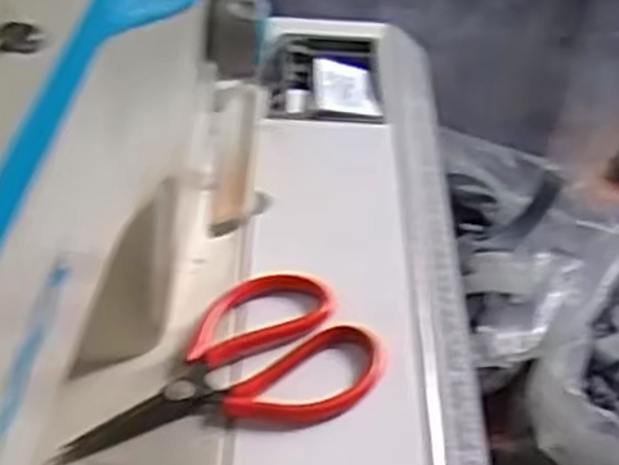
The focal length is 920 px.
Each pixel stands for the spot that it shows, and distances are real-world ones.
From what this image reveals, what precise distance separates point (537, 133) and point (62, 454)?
0.769 metres

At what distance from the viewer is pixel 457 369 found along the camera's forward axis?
485 millimetres

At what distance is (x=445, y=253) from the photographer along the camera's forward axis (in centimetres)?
55.8

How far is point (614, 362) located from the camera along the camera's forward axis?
2.935 feet

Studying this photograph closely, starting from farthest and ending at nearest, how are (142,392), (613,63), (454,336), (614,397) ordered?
(613,63)
(614,397)
(454,336)
(142,392)

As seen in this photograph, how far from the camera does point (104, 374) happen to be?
0.444m

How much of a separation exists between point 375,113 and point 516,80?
395 millimetres

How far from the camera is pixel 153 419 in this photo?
1.385 ft

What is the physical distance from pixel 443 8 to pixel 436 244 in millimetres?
470

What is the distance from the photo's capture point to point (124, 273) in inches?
16.78

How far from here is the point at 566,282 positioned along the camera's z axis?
0.809m

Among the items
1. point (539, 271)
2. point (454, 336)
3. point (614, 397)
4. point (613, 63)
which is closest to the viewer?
point (454, 336)

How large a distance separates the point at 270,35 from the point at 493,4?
34.7 cm

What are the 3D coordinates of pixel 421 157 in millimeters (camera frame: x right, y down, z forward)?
(76, -50, 626)

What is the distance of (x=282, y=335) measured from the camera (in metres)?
0.465

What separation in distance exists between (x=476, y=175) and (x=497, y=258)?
0.450 ft

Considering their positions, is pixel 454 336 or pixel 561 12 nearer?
pixel 454 336

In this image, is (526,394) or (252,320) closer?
(252,320)

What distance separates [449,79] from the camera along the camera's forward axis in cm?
98.8

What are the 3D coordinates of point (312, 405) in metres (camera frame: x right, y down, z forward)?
(0.001, 0.082, 0.434)

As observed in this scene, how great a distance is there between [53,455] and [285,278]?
155mm

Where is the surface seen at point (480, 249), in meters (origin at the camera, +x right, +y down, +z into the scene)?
(0.150, 0.015, 0.813)

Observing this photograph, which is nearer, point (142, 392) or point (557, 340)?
point (142, 392)
